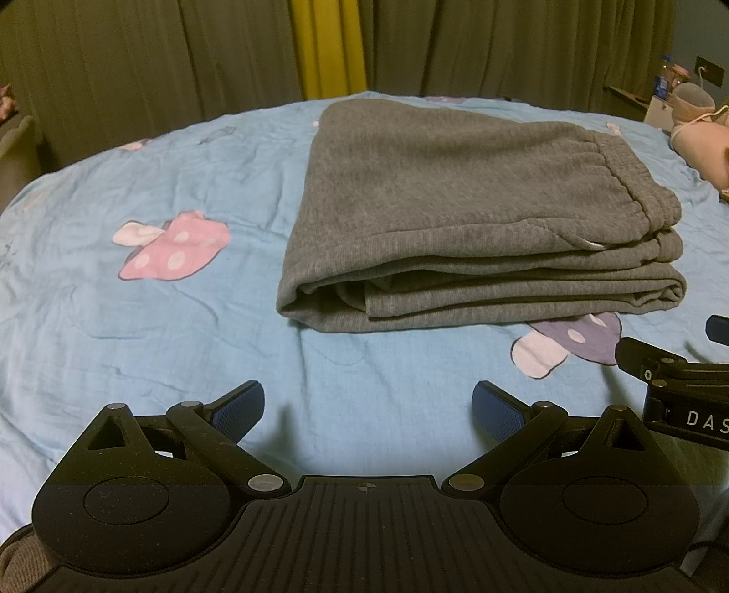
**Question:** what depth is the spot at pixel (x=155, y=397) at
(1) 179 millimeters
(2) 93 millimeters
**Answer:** 1

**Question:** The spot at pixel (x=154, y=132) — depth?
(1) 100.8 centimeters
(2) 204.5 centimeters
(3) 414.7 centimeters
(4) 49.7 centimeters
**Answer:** 1

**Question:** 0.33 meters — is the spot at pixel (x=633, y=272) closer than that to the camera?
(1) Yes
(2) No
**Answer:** 1

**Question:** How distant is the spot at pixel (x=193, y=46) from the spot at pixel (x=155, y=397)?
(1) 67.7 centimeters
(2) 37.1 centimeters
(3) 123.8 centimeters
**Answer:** 3

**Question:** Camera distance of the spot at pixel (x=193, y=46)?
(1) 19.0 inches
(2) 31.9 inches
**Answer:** 2

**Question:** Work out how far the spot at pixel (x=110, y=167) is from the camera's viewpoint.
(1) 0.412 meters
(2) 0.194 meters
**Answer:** 1

